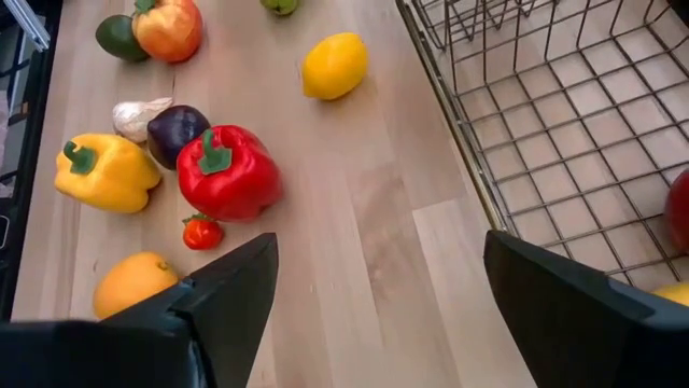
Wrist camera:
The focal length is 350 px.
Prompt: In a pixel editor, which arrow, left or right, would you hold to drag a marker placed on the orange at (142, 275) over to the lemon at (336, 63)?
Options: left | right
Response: right

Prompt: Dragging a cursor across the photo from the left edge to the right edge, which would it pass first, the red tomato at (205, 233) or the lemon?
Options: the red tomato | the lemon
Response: the red tomato

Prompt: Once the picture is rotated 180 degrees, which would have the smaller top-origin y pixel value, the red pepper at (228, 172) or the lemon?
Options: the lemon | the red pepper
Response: the red pepper

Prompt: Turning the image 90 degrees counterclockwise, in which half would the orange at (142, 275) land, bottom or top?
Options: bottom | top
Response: bottom

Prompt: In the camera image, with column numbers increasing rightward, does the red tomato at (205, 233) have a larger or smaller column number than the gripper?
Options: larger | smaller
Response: smaller

